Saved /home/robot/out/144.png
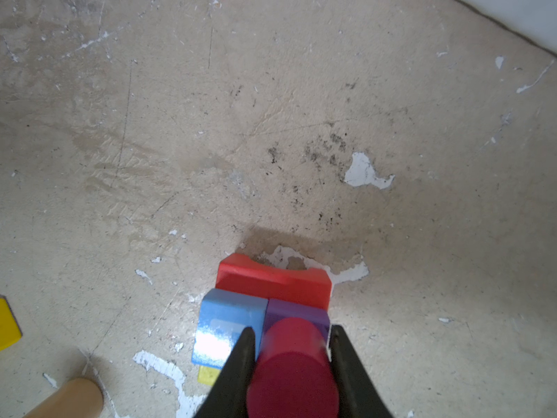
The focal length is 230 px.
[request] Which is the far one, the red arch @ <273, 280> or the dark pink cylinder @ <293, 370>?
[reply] The red arch.
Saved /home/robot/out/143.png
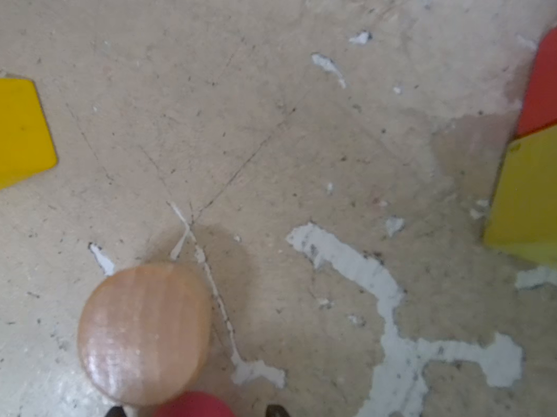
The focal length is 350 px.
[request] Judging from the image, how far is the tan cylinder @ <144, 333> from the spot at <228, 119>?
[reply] 6.6 centimetres.
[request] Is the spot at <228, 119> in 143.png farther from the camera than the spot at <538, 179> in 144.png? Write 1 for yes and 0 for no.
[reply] 0
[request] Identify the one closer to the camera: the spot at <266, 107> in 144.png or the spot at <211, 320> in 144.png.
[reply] The spot at <211, 320> in 144.png.
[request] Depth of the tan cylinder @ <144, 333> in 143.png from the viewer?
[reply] 7.4 centimetres.
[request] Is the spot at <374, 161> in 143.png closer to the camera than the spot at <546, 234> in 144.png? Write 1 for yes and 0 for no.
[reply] 1
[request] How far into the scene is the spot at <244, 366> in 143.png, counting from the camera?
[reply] 10.3 centimetres.
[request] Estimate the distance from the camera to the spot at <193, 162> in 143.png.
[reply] 10.8 centimetres.
